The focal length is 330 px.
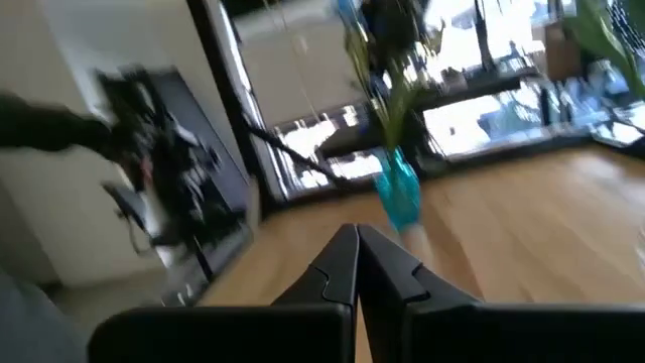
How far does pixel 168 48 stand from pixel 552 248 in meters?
3.92

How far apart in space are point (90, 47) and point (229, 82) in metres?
2.88

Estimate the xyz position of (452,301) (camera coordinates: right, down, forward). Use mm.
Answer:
(22, 21, 58)

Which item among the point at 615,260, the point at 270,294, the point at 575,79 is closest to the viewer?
the point at 615,260

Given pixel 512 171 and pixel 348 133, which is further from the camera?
pixel 348 133

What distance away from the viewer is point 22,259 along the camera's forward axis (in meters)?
3.19

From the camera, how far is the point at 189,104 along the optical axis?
344.2cm

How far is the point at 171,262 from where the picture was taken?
123.11 inches

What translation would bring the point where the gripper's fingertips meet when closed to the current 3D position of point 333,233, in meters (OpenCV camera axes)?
(-0.003, 0.080, 0.514)

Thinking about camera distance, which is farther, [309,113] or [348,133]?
[309,113]

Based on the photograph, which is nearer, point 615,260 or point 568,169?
point 615,260

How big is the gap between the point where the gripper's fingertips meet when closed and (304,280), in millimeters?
45

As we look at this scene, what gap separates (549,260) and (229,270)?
0.50 metres

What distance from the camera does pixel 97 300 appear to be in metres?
2.83

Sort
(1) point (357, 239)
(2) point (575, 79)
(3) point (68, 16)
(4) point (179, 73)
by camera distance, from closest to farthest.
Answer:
(1) point (357, 239)
(2) point (575, 79)
(3) point (68, 16)
(4) point (179, 73)

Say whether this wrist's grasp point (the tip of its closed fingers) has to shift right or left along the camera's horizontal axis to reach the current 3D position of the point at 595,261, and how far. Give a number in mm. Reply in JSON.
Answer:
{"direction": "right", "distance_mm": 280}

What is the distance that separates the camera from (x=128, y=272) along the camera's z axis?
3.18 metres

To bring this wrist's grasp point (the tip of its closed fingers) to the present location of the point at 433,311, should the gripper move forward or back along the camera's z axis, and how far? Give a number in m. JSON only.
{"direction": "back", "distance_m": 0.056}

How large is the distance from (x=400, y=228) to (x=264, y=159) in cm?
40.1

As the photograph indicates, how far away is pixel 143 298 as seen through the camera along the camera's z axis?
102.60 inches

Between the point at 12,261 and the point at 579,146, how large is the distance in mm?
4525

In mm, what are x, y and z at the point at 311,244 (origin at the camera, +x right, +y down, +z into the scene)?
(-32, 116, 602)

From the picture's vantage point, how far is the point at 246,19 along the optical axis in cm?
337.7

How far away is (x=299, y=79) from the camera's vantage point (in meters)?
3.29

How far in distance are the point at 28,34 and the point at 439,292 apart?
3617mm

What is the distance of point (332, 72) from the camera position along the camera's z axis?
3.25 m

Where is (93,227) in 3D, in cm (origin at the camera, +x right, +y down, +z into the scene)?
(-223.1, 43.3, 305.6)
